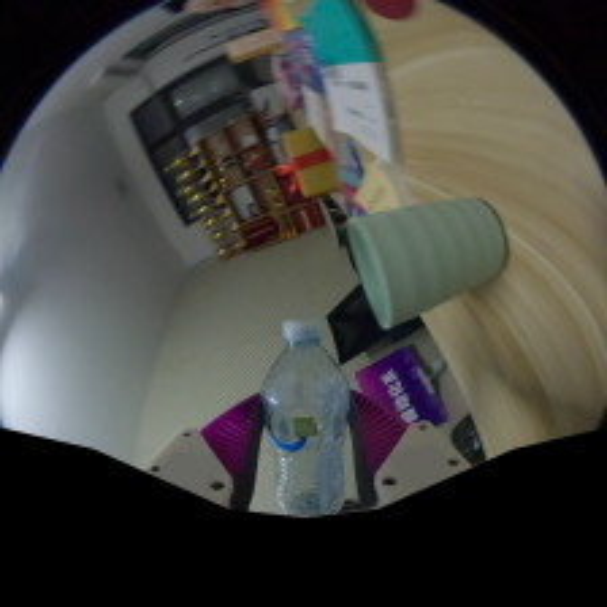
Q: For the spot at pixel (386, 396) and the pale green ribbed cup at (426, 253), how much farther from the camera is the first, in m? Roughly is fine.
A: 1.2 meters farther.
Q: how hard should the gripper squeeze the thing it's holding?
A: gently, thin plastic crushes easily
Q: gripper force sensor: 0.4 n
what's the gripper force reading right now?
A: 0.4 n
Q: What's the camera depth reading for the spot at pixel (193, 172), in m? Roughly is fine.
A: Depth: 2.5 meters.
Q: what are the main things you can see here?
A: a plastic bottle, a green cup, gripper fingers, a wooden surface and some boxes
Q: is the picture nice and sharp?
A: no, it's fairly soft and blurry, especially in the background.
